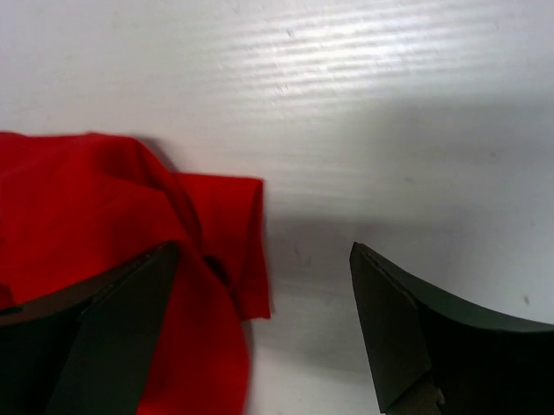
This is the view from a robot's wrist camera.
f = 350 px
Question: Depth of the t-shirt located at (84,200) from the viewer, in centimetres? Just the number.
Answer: 12.7

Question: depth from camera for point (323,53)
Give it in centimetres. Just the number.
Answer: 13.3

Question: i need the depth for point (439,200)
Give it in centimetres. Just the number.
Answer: 13.7

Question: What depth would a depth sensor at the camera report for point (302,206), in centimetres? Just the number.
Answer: 15.3

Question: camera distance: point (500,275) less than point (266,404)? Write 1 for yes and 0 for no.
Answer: 1

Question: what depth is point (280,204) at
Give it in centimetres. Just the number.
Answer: 15.6

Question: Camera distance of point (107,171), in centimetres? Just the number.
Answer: 13.6

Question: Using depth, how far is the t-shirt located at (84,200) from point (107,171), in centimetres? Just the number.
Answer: 1.5

